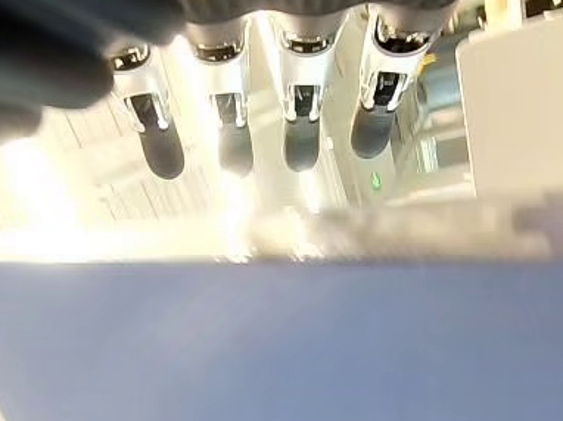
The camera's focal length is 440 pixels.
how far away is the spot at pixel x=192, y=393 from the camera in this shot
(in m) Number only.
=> 0.146
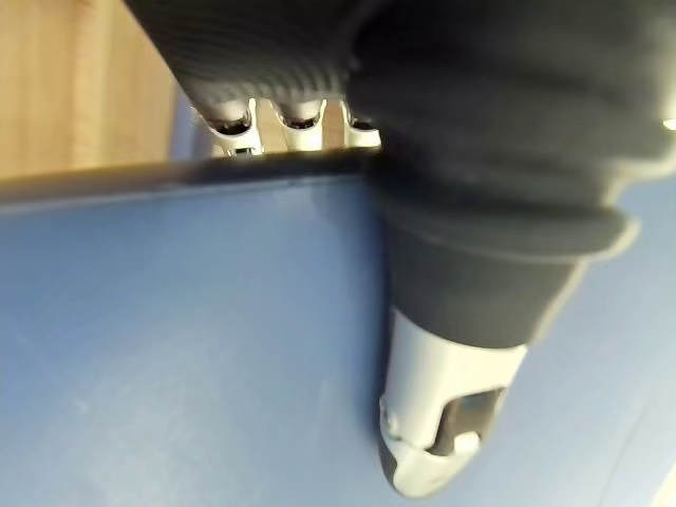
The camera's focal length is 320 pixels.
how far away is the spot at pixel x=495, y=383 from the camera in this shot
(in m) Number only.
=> 0.081
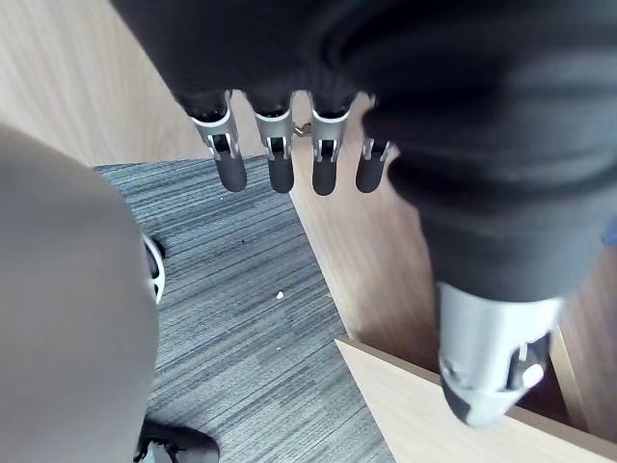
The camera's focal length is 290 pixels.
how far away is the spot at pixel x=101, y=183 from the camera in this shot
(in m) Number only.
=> 0.145
